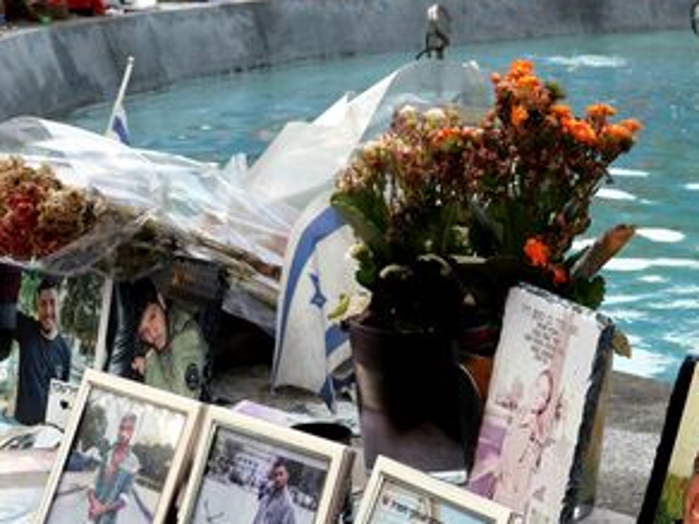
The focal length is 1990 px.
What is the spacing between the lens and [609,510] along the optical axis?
359cm

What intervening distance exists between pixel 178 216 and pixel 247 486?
5.05ft

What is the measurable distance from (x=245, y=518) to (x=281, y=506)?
0.26ft

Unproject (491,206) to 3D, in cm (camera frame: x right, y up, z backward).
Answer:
(25, 10, -357)

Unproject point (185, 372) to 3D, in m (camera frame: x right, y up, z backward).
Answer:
(-0.34, -0.23, -4.17)

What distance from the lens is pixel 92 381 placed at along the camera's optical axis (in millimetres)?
3409

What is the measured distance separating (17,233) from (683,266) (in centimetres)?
522

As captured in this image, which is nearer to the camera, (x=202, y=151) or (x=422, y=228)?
(x=422, y=228)

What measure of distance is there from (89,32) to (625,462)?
40.8 feet

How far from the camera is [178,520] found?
312cm

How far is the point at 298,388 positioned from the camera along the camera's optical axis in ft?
15.3

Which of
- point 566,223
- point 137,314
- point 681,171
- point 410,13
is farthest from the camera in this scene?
point 410,13

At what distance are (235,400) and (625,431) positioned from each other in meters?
0.92

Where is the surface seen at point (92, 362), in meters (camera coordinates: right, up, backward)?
(-0.55, -0.22, -4.34)

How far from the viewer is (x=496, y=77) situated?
375 cm

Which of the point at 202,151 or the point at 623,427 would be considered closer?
the point at 623,427

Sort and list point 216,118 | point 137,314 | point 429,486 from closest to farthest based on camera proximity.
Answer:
point 429,486 → point 137,314 → point 216,118

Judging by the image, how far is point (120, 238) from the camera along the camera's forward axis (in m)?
4.29

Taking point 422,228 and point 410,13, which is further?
point 410,13

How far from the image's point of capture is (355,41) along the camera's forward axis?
764 inches

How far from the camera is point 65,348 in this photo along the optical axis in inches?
174

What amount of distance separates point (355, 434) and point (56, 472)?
891 millimetres

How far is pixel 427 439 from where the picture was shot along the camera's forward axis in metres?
3.59
